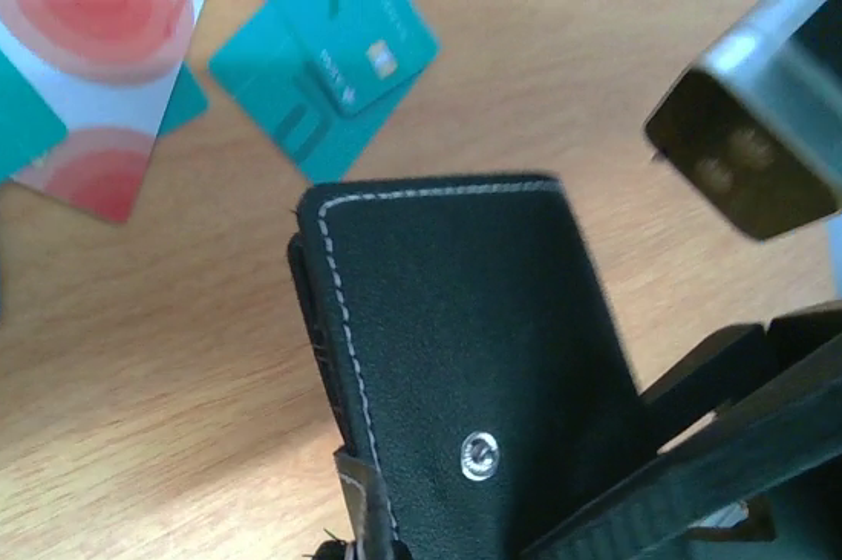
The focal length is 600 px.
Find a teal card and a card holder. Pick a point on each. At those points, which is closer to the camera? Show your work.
Teal card: at (265, 69), depth ≈ 18.8 cm
Card holder: at (456, 312), depth ≈ 10.8 cm
Comparison: 10.8 < 18.8
Answer: card holder
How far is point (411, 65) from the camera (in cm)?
22.1
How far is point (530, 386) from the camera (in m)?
0.115
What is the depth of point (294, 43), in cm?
19.4
